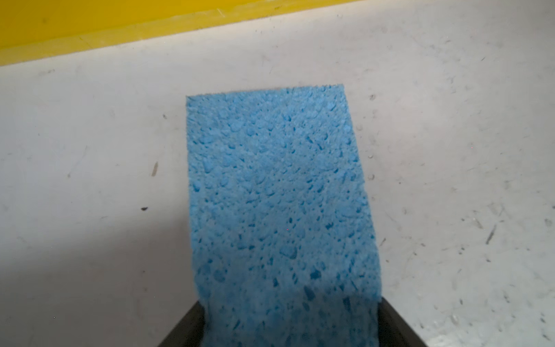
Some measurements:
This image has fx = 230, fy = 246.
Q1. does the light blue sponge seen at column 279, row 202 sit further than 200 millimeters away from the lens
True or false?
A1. False

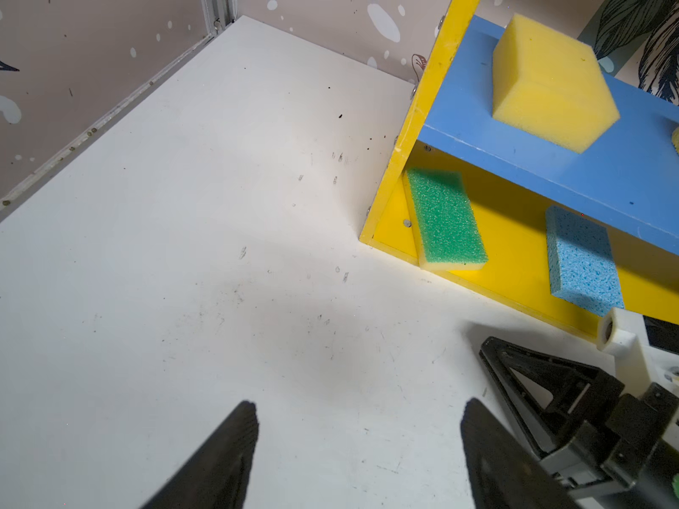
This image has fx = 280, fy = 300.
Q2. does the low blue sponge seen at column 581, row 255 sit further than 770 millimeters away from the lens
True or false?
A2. False

